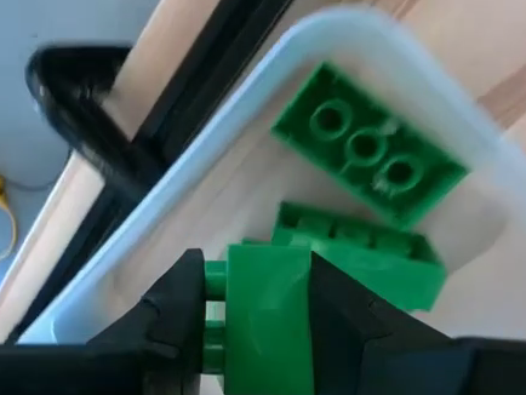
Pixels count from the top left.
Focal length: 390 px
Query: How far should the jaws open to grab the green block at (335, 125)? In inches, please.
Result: Something like 1.2 inches.
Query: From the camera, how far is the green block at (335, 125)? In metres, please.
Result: I'd say 0.143 metres.
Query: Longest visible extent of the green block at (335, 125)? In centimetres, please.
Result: Roughly 6.3 centimetres at its longest.
